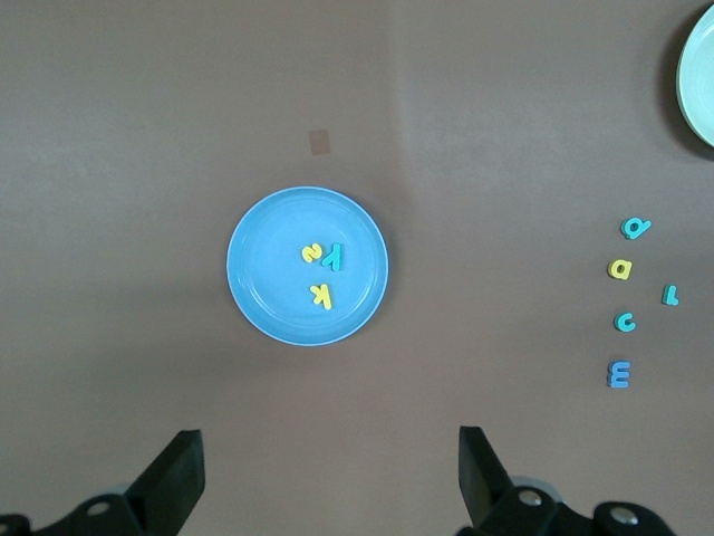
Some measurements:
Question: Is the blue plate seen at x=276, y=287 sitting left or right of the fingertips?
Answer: left

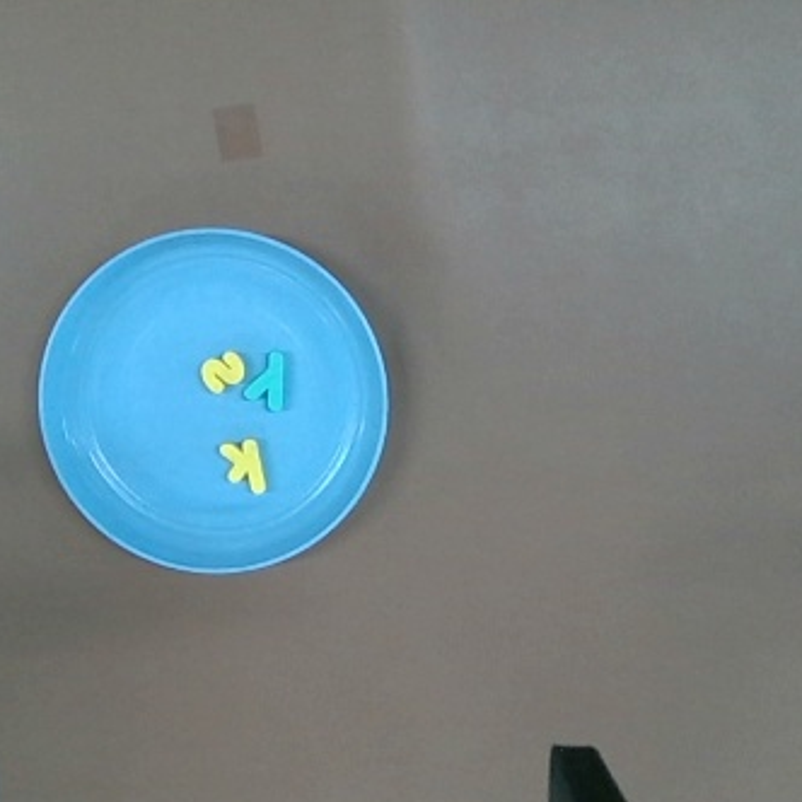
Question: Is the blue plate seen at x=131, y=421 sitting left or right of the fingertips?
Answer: left

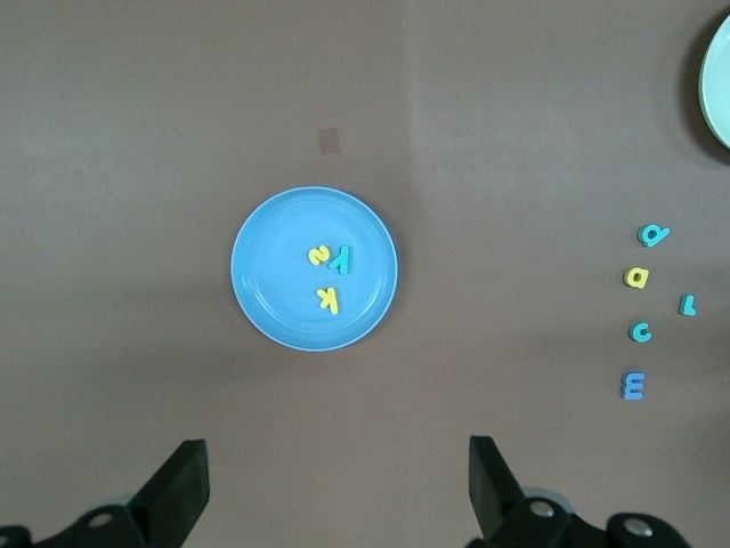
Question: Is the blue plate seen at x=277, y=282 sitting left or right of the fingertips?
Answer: left

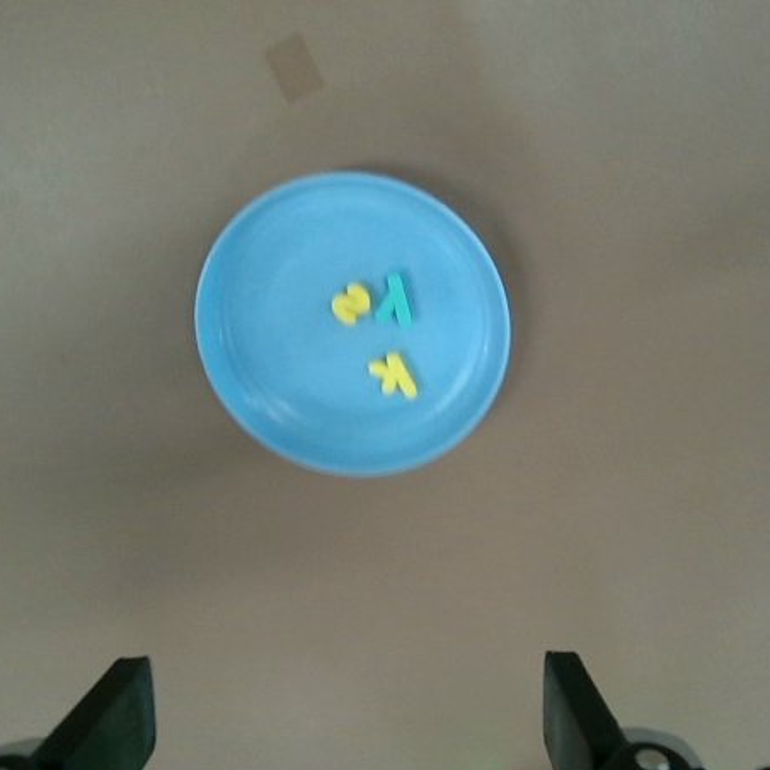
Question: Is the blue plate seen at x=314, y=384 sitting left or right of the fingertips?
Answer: left

